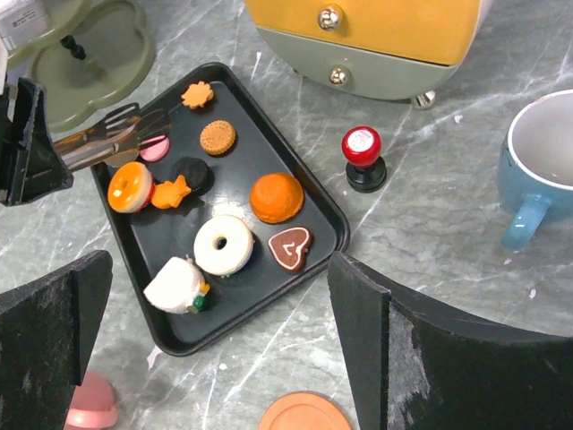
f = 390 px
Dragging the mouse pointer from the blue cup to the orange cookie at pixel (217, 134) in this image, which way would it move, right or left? left
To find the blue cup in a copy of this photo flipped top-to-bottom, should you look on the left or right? right
